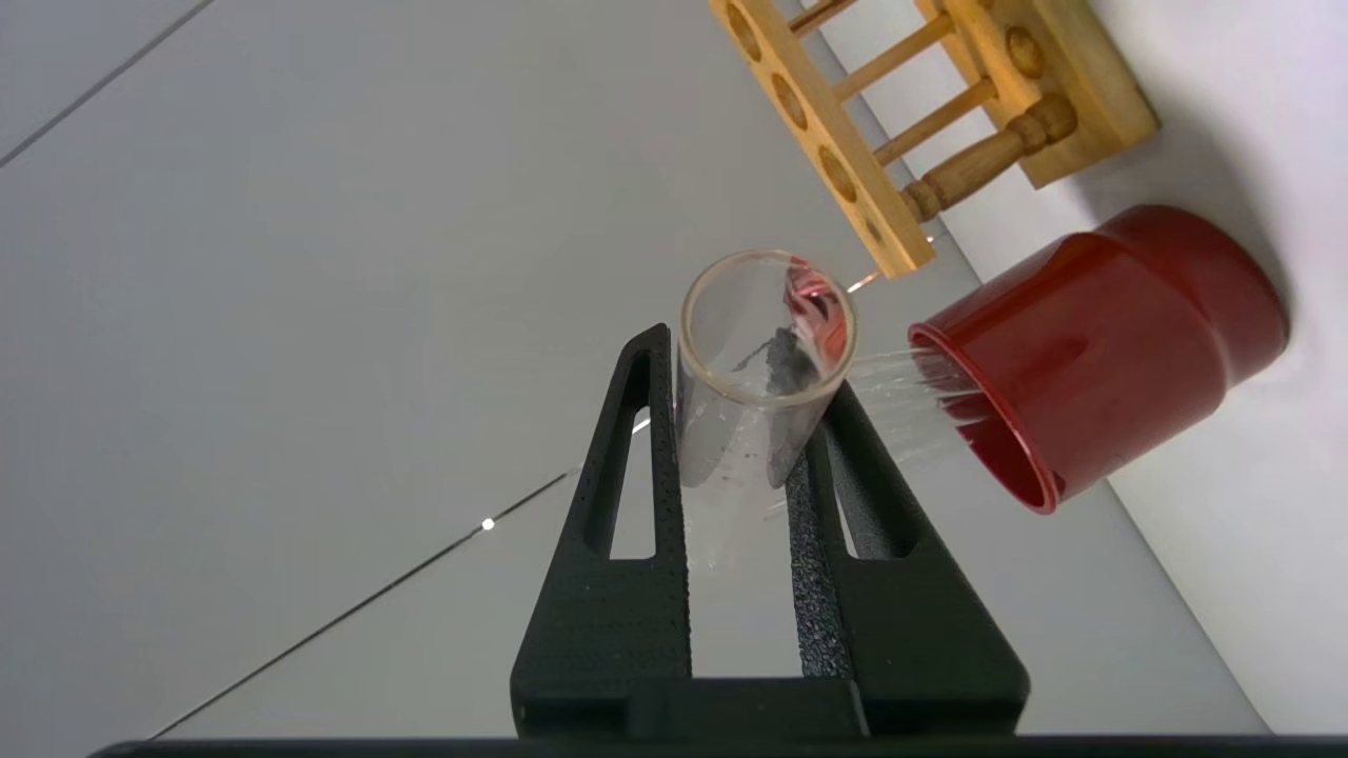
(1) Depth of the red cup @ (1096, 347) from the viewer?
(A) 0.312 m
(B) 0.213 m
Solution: (B)
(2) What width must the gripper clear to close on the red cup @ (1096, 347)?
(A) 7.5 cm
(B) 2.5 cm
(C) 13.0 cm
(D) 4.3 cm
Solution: (A)
